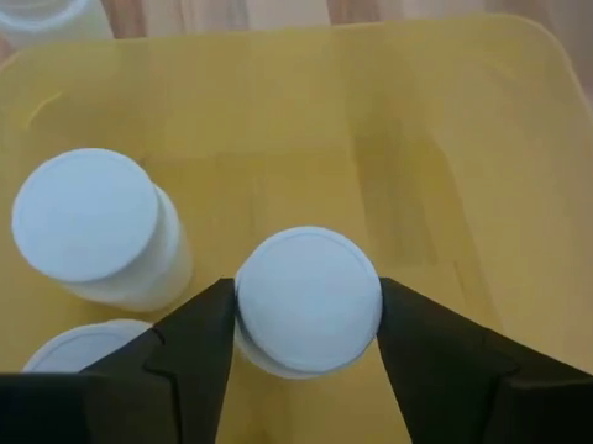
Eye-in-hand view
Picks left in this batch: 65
Checking: how far is the spot at (x=11, y=248) from my camera right now?
10.5 cm
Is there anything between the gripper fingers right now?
Yes, a round white-capped object is between the fingers.
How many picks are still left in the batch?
65 picks
Let me check the distance from the spot at (x=261, y=85) to the pill bottle @ (x=308, y=300).
8.8 cm
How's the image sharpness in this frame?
It's a bit soft overall, but the main objects are still easy to make out.
Depth-wise, the spot at (x=261, y=85) or the pill bottle @ (x=308, y=300): which comes first?
the pill bottle @ (x=308, y=300)
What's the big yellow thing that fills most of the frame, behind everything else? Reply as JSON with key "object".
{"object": "yellow tray"}
